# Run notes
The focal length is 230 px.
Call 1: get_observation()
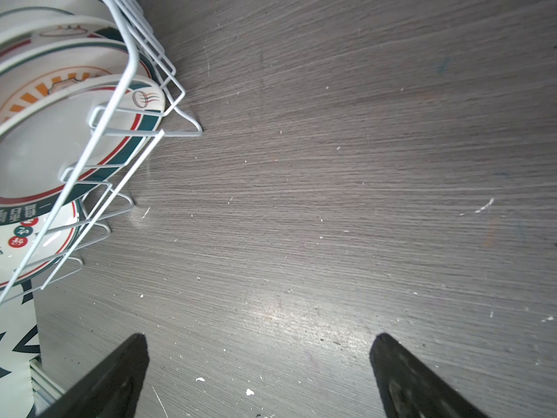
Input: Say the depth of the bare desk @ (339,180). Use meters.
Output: 0.20
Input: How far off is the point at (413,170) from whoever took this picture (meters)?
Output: 0.17
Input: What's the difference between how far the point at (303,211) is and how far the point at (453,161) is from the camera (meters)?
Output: 0.05
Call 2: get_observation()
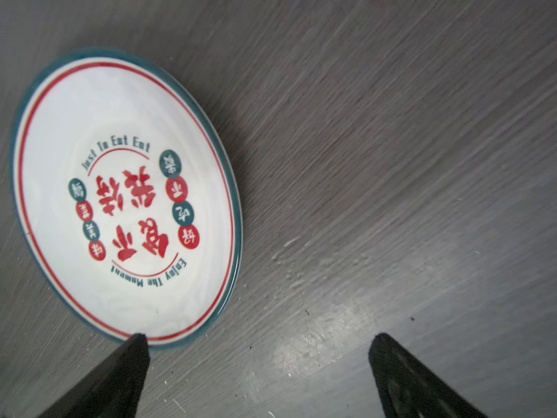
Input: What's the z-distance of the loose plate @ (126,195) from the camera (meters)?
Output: 0.17
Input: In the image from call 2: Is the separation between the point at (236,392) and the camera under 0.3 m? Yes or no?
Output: yes
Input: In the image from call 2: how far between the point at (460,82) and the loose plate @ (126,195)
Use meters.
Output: 0.21
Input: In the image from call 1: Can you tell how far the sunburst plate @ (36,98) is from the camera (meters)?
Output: 0.14
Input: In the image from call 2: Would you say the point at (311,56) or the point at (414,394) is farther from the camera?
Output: point at (311,56)
